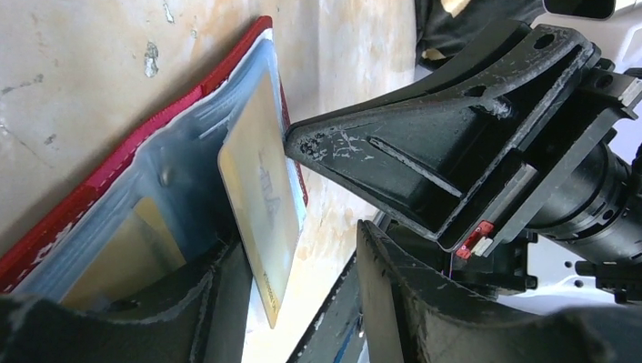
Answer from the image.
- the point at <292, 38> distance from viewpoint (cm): 18.4
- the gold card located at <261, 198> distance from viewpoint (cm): 13.6
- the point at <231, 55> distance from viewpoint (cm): 12.9
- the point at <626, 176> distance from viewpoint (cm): 20.0
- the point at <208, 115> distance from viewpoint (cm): 11.7
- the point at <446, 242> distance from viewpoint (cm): 17.9
